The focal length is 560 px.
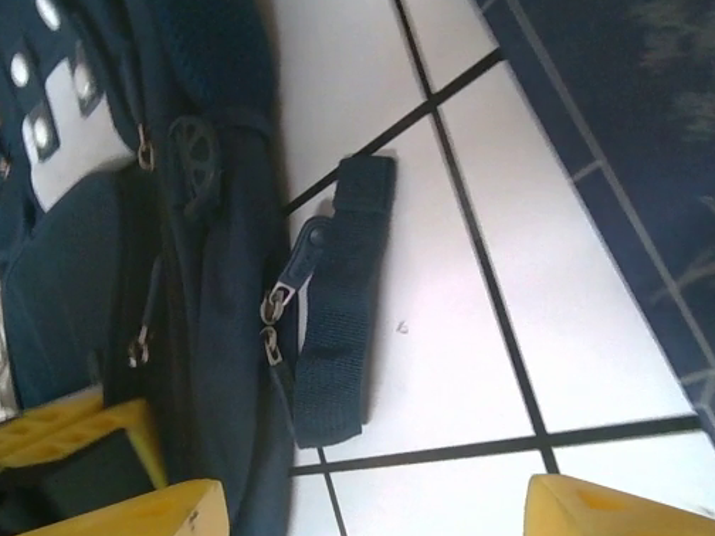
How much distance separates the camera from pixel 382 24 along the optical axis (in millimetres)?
177

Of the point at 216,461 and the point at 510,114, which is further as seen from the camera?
the point at 216,461

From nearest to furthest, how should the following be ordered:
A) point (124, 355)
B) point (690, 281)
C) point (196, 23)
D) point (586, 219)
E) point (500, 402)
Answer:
point (690, 281) → point (586, 219) → point (500, 402) → point (196, 23) → point (124, 355)

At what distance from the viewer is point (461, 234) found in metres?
0.161

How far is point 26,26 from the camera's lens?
0.919ft

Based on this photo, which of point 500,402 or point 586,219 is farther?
point 500,402

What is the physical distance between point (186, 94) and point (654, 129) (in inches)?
5.90

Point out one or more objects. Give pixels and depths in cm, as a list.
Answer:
- loose strap (344, 294): 17.7 cm

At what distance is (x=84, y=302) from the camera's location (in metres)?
0.269

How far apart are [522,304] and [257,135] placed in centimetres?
11.6

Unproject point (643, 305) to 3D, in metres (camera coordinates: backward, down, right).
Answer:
(-0.121, 0.008, 0.062)

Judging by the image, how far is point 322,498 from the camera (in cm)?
22.0

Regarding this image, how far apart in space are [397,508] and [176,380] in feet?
0.304

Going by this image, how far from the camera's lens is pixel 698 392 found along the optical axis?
0.114 metres

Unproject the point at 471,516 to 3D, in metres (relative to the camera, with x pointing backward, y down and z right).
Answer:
(-0.166, 0.076, 0.035)

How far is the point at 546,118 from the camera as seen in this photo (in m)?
0.133

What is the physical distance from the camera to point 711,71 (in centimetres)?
10.7

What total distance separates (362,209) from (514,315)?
0.194ft
